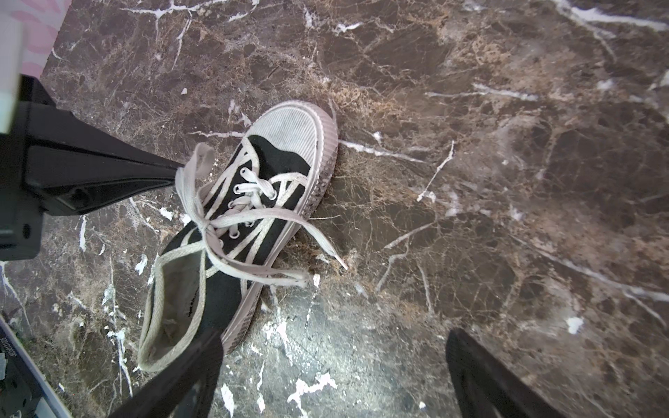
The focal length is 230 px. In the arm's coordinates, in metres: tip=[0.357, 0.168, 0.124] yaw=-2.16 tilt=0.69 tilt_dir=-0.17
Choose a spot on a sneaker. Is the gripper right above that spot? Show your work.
Sneaker: pixel (247, 211)
Going straight down, the gripper lands at: (373, 293)
Offset right in the image ~ -0.090 m
Offset up in the image ~ 0.064 m
Image right, in the arm's axes = (cos(yaw), sin(yaw)) = (cos(-2.16), sin(-2.16)) = (-0.556, -0.831)
Image up, in the arm's axes = (-sin(yaw), cos(yaw)) = (0.831, -0.556)
Move = offset right * image right + offset up * image up = -0.090 * (-0.556, -0.831) + 0.064 * (0.831, -0.556) = (0.103, 0.039) m
New position = tip + move = (0.357, 0.168) + (0.103, 0.039) = (0.460, 0.207) m
Length of the move = sqrt(0.103**2 + 0.039**2) = 0.110 m
Lined up (within 0.02 m)? 0.110 >= 0.02, so no
